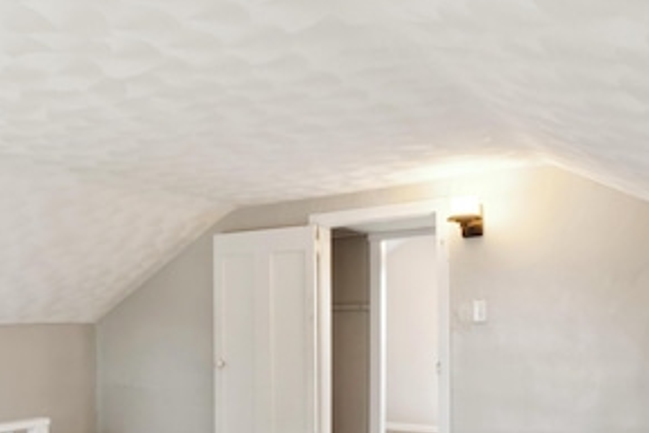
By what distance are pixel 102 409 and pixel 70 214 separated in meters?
2.12

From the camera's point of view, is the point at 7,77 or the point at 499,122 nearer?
the point at 7,77

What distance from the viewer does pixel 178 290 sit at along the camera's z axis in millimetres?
5347

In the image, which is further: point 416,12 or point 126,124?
point 126,124

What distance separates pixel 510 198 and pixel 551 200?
209 mm

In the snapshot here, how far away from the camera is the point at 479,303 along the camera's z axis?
431 cm

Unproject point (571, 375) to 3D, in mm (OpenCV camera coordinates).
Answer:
(1292, 874, 4057)

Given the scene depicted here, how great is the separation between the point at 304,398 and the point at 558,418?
4.94 feet

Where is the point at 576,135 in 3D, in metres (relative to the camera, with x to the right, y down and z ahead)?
(0.94, -0.29, 3.04)

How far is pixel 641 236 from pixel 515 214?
2.03 feet

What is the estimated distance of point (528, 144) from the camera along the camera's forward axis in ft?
12.2

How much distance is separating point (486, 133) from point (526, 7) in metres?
1.65

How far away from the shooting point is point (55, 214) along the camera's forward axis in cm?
411

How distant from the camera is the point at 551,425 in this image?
160 inches

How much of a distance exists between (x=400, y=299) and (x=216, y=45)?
636 centimetres

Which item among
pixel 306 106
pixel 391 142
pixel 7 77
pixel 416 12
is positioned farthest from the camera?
pixel 391 142

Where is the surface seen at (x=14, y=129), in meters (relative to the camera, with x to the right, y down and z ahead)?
(-1.36, -0.39, 3.03)

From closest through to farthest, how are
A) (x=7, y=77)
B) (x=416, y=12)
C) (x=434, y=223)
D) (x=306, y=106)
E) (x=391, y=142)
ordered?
1. (x=416, y=12)
2. (x=7, y=77)
3. (x=306, y=106)
4. (x=391, y=142)
5. (x=434, y=223)

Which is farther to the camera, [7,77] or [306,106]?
[306,106]

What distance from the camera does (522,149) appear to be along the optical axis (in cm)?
386

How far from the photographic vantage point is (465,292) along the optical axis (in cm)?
436

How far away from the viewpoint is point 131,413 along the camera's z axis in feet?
17.8

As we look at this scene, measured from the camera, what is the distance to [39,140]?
3.22 m
